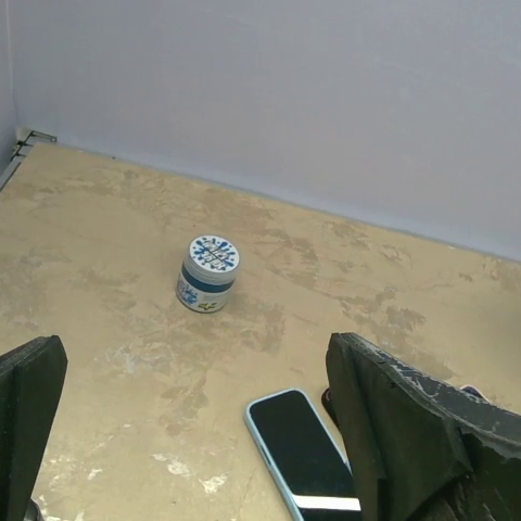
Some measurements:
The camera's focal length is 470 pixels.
- Would the phone remain out ahead of the end effector after it moves 0.2 metres forward?
- No.
- I need to center on the phone. Shift left or right?
- Right.
